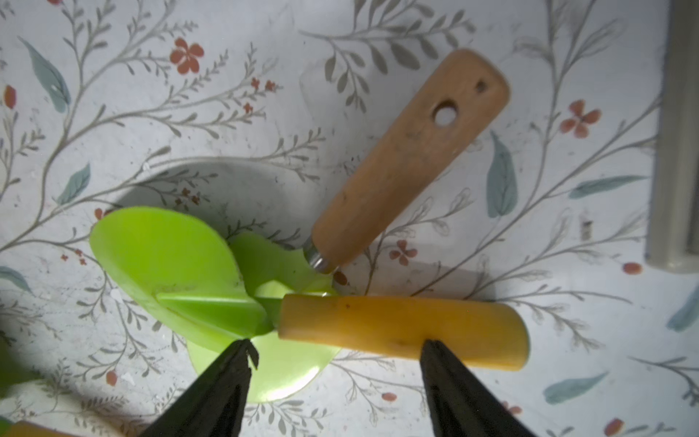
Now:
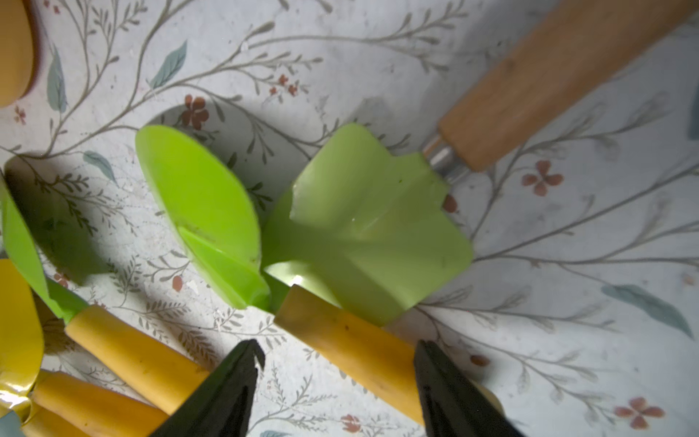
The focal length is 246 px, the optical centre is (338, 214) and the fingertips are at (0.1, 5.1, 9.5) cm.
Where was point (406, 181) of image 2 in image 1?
[298, 272]
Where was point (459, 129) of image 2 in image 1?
[322, 241]
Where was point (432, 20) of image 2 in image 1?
[300, 143]
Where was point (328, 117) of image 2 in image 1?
[231, 219]
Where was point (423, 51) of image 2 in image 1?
[298, 166]
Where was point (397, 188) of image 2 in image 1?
[294, 276]
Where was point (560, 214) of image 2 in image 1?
[421, 277]
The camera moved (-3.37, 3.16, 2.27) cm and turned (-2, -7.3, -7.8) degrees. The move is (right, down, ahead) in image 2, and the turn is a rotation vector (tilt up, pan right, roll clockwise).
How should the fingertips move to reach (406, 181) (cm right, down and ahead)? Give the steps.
In image 1: (298, 272)
Lens distortion: small
Corrected for the turn = (298, 272) rotated by (2, 7.3, 7.8) degrees = (323, 259)
Disparity in x = 323 − 406 = -83 px
Pixels from centre = 323 − 338 = -15 px
Depth = (focal length × move right − pixels from centre × move ahead) ÷ disparity = (246 × (-3.37) − (-15) × 2.27) ÷ (-83) = (-829.02 − (-34.05)) ÷ (-83) = -794.97 ÷ (-83) = 9.6 cm
Right of the camera = (x − centre x) × depth ÷ focal length = (406 − 338) × 9.6 ÷ 246 = 2.7 cm
Down from the camera = (y − centre y) × depth ÷ focal length = (181 − 214) × 9.6 ÷ 246 = -1.3 cm
From the fingertips = (right, down, depth) − fingertips = (2.7, -1.3, 9.6) − (0.1, 5.1, 9.5) = (2.6, -6.4, 0.1) cm
If I closed now, would that point be between the fingertips? no
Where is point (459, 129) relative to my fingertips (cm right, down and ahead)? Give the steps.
In image 1: (322, 241)
Lens distortion: small
Corrected for the turn = (322, 241) rotated by (2, 7.3, 7.8) degrees = (350, 232)
Disparity in x = 350 − 459 = -109 px
Pixels from centre = 350 − 338 = 12 px
Depth = (focal length × move right − pixels from centre × move ahead) ÷ disparity = (246 × (-3.37) − 12 × 2.27) ÷ (-109) = (-829.02 − 27.24) ÷ (-109) = -856.26 ÷ (-109) = 7.9 cm
Right of the camera ≈ 3.9 cm
Down from the camera ≈ -2.5 cm
From the fingertips = (right, down, depth) − fingertips = (3.9, -2.5, 7.9) − (0.1, 5.1, 9.5) = (3.8, -7.6, -1.6) cm
If I closed now, would that point be between the fingertips? no
